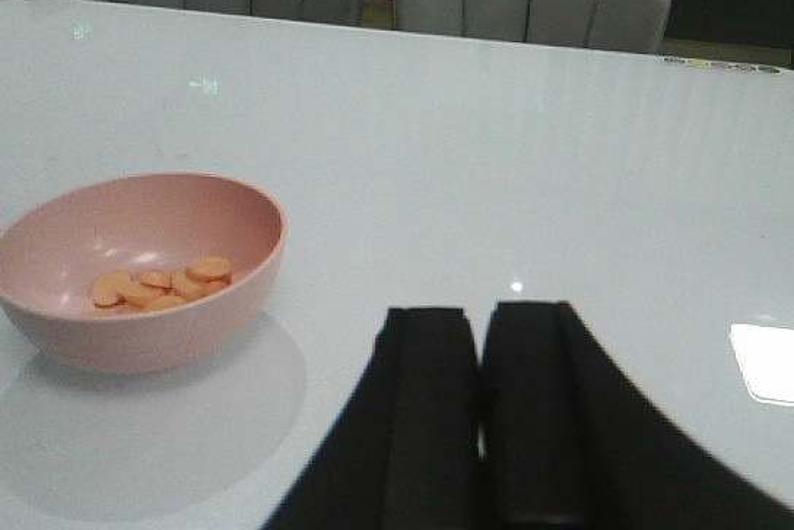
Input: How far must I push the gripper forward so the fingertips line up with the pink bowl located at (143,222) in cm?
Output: 27.2 centimeters.
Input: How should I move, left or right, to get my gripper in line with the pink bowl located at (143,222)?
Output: Left.
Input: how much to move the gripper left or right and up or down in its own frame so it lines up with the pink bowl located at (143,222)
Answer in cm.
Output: 18.5 centimeters left / 10.4 centimeters down.
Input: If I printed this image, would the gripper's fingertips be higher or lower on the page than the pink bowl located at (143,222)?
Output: Lower.
